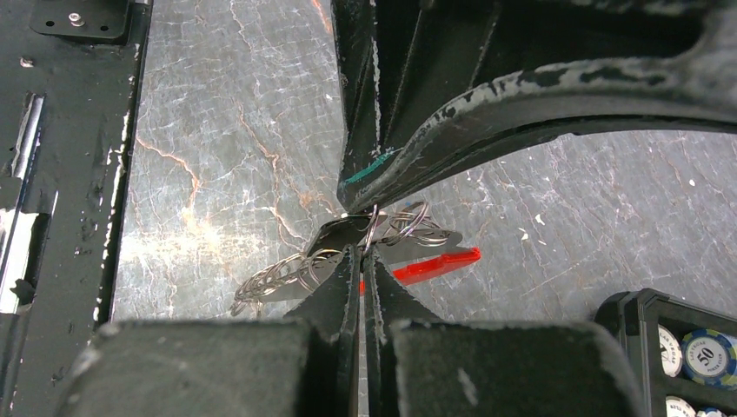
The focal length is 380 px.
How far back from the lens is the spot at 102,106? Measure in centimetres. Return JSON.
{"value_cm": 30.4}

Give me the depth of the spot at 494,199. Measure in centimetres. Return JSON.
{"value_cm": 34.7}

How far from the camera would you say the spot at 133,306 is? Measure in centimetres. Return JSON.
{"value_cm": 25.9}

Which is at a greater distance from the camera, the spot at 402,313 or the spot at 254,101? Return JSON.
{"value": "spot at 254,101"}

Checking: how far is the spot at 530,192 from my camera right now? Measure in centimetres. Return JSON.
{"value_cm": 35.8}

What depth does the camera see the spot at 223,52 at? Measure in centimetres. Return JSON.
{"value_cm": 34.6}

